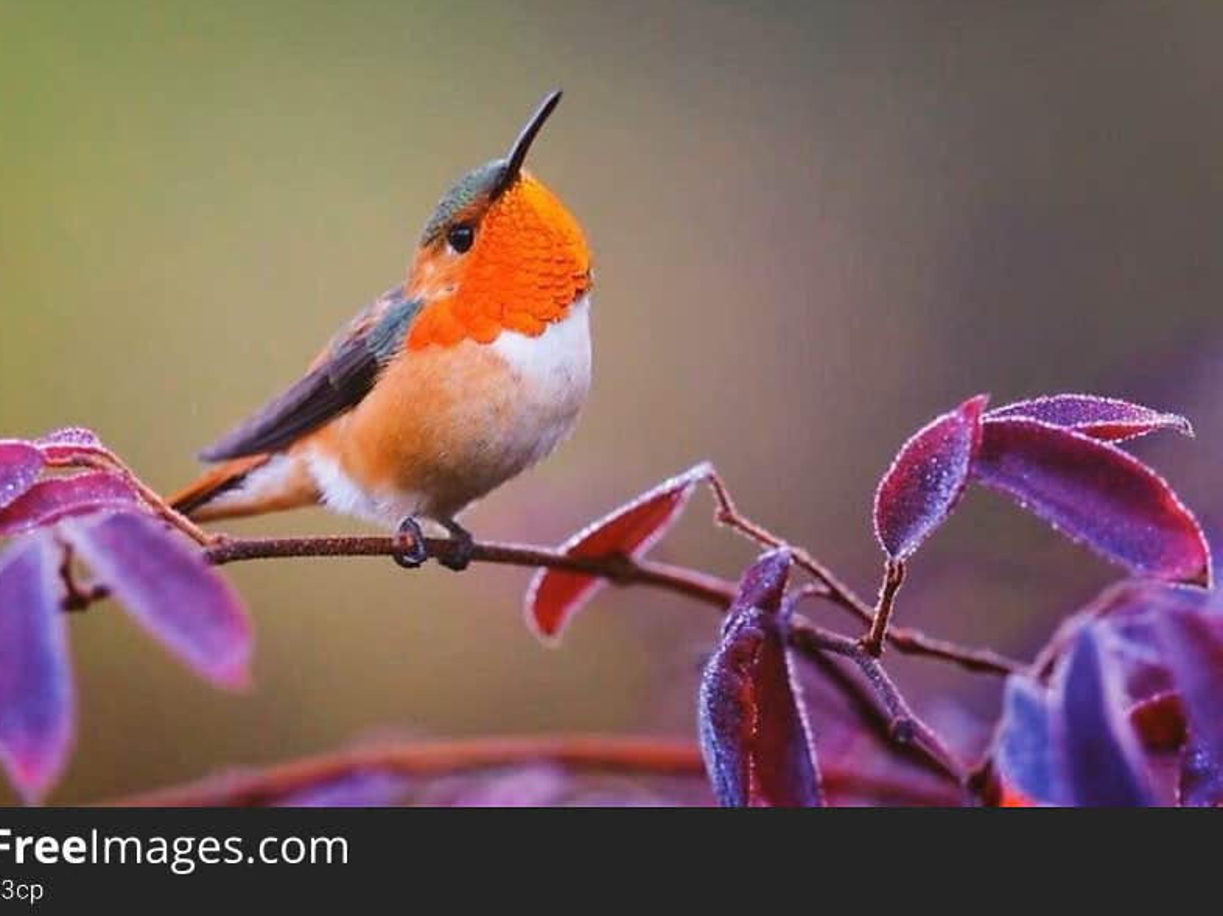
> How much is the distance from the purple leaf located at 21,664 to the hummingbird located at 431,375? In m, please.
0.100 m.
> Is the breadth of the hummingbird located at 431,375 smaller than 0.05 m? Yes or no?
Yes.
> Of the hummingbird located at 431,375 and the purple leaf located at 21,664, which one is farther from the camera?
The hummingbird.
